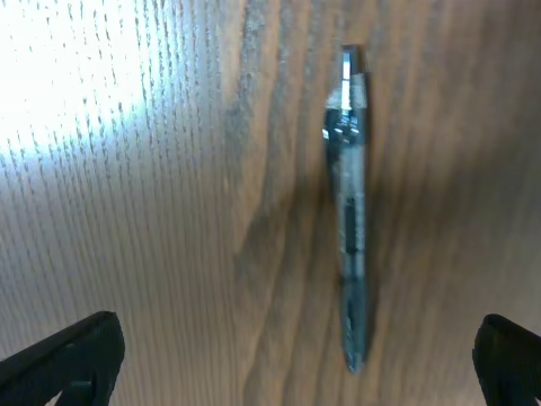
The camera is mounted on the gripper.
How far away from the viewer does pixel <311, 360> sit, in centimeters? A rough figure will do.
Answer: It's about 18 cm away.
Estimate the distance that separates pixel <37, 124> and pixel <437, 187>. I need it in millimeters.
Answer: It's about 154 mm.
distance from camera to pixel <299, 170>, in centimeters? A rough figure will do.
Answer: 14 cm.
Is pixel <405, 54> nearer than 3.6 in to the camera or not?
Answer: nope
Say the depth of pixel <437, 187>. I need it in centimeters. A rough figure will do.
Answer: Depth: 14 cm.
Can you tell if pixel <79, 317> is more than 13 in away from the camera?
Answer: nope
